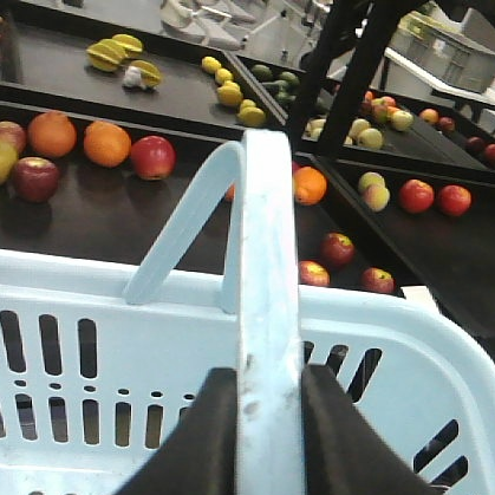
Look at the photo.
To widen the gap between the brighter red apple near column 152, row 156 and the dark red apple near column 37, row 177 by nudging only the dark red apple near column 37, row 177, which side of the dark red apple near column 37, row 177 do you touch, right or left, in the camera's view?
right
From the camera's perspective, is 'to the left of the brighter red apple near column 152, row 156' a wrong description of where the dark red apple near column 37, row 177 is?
no
